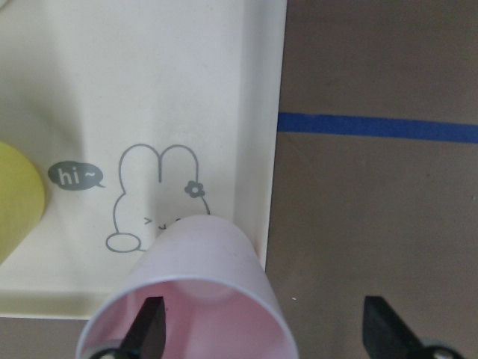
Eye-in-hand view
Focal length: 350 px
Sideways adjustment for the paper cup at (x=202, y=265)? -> That's 26 millimeters left.
